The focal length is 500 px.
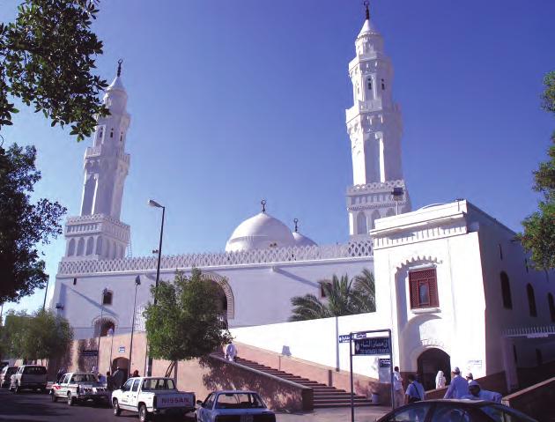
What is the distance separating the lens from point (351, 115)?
32.9 m

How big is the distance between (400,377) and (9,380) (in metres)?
21.0

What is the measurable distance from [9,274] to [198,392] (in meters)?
7.38

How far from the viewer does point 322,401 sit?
49.4 feet

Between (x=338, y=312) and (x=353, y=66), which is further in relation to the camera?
(x=353, y=66)

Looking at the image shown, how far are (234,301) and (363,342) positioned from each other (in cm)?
1811

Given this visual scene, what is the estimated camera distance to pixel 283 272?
1061 inches

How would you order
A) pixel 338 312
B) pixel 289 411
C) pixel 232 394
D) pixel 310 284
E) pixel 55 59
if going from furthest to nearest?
pixel 310 284
pixel 338 312
pixel 289 411
pixel 232 394
pixel 55 59

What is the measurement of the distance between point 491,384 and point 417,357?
234 cm

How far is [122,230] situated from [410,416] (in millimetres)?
33249

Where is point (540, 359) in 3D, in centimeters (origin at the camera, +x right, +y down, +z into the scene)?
(922, 522, 1745)

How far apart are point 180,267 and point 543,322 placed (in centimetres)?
1895

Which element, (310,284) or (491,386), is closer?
(491,386)

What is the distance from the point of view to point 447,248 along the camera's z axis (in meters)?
15.7

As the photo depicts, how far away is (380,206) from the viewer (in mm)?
29281

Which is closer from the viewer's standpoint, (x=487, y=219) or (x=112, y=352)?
(x=487, y=219)

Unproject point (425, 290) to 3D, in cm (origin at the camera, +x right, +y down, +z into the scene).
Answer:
(473, 254, 1596)

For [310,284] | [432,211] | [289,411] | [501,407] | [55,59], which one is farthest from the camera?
[310,284]

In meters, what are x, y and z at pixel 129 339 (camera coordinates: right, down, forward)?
(-6.62, 5.77, 22.34)

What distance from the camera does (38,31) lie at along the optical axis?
23.1ft

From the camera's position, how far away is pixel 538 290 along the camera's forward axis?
19.2 m

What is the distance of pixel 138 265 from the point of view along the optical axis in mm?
30406

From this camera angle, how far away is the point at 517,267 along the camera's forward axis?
58.0ft
